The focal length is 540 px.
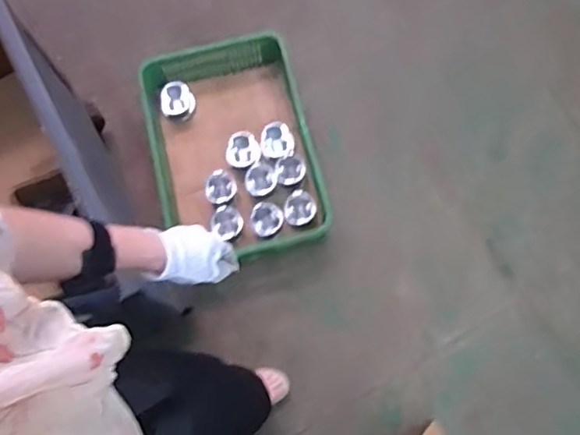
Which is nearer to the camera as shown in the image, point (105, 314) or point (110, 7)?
point (105, 314)

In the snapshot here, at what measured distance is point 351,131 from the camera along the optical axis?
64.60 inches

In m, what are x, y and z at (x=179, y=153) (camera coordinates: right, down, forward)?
(-0.325, -0.189, 1.576)

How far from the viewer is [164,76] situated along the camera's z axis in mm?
1546

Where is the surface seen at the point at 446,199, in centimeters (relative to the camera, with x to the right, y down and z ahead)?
(45.2, -5.1, 154.7)

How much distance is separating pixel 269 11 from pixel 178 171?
0.627 m

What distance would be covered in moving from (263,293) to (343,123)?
57.8 cm

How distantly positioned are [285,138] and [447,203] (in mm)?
501

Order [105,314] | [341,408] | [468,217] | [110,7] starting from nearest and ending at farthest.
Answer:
[105,314] < [341,408] < [468,217] < [110,7]

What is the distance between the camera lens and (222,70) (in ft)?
5.185

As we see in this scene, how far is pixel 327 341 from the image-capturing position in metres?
1.446

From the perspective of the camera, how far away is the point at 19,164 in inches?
47.96

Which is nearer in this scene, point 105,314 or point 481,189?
point 105,314

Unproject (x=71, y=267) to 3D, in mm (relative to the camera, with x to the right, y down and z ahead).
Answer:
(-206, 47, 504)

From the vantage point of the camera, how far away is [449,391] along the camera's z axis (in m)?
1.410

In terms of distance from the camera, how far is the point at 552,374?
1436 millimetres

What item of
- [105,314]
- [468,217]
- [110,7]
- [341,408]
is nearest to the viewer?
[105,314]

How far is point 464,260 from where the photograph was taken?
4.890 feet

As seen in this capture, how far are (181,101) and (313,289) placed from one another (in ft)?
2.168

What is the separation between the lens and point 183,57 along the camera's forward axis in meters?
1.529

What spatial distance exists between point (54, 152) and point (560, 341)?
1.374 m

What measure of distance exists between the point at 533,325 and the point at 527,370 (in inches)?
4.76
